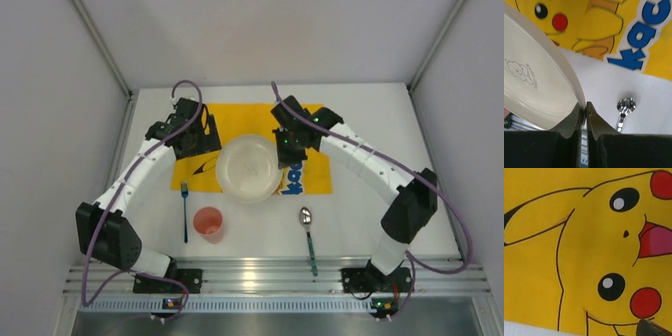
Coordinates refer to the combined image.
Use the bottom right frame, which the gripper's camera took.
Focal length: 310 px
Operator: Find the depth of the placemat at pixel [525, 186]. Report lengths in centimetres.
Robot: roughly 29.1 cm
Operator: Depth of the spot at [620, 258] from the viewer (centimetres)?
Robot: roughly 32.1 cm
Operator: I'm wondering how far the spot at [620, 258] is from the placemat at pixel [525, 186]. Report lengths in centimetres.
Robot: roughly 11.7 cm
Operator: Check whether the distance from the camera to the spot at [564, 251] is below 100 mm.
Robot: no
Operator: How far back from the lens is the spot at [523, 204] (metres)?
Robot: roughly 0.292 m
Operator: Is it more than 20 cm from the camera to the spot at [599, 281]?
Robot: yes
